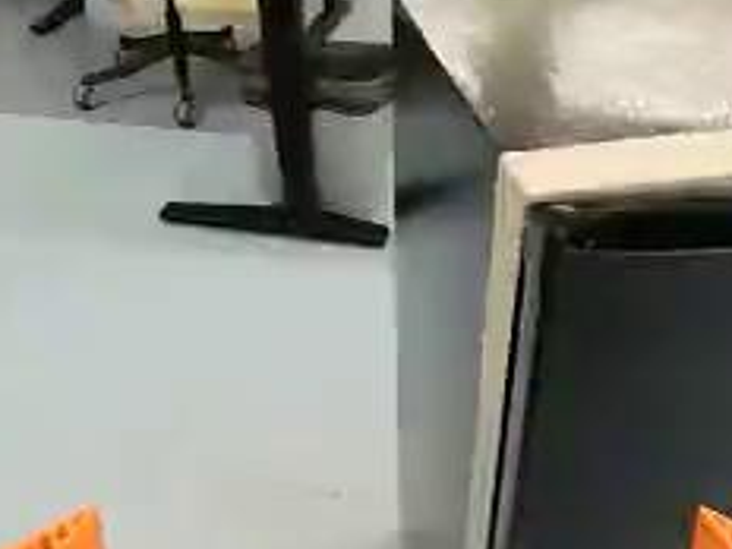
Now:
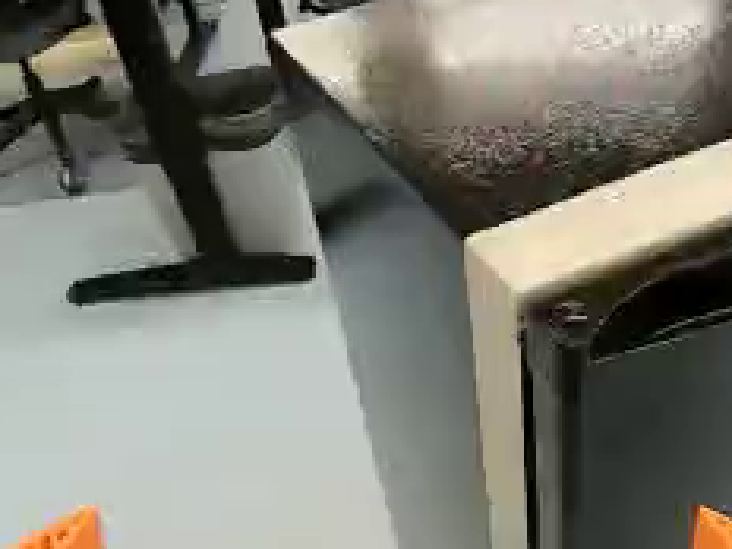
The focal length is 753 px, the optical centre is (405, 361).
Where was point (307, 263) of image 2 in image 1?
[380, 231]
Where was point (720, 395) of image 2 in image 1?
[681, 323]
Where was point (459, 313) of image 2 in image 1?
[490, 226]
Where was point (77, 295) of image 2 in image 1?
[167, 215]
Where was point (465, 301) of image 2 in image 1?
[497, 212]
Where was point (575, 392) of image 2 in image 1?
[559, 279]
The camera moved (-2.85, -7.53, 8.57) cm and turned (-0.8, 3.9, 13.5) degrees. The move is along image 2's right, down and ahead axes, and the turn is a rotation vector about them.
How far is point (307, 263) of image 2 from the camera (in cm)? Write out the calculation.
Match in image 1: (380, 231)
Lens distortion: small
With the camera's turn undone = (380, 231) rotated by (0.8, -3.9, -13.5) degrees = (298, 235)
Shift in y = 235 - 263 = -28 px
Pixels from centre = 235 - 361 = -126 px
Depth = (focal length * move down - pixels from centre * move ahead) / shift = (753 * (-7.53) - (-126) * 8.57) / (-28) = (-5670.09 - (-1079.82)) / (-28) = -4590.27 / (-28) = 163.9 cm
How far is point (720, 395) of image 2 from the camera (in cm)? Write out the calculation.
Match in image 1: (681, 323)
Lens distortion: small
With the camera's turn undone = (681, 323) rotated by (0.8, -3.9, -13.5) degrees = (608, 257)
Shift in y = 257 - 395 = -138 px
Pixels from centre = 257 - 361 = -104 px
Depth = (focal length * move down - pixels from centre * move ahead) / shift = (753 * (-7.53) - (-104) * 8.57) / (-138) = (-5670.09 - (-891.28)) / (-138) = -4778.81 / (-138) = 34.6 cm
